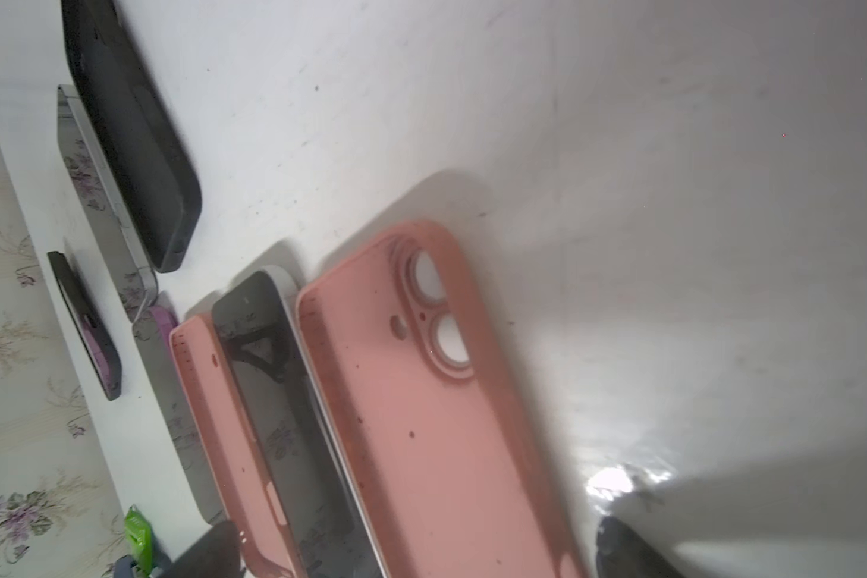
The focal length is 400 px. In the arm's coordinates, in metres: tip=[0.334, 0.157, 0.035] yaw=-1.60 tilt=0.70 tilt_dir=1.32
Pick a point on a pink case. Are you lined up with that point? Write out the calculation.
Pink case: at (454, 456)
Going straight down, the gripper lands at: (478, 475)
Offset right in the picture: about -0.009 m
Offset up in the picture: about 0.002 m
Picture right, in the arm's axes = (cos(yaw), sin(yaw)) = (cos(-1.60), sin(-1.60)) = (-0.029, -1.000)
Picture up, in the arm's axes = (-sin(yaw), cos(yaw)) = (1.000, -0.029)
Move = offset right * picture right + offset up * picture up = -0.009 * (-0.029, -1.000) + 0.002 * (1.000, -0.029) = (0.002, 0.009) m
Target = tip + move = (0.334, 0.157) + (0.002, 0.009) = (0.336, 0.166) m
Distance to move = sqrt(0.002^2 + 0.009^2) = 0.009 m
Lined up (within 0.02 m)? 0.009 < 0.02, so yes
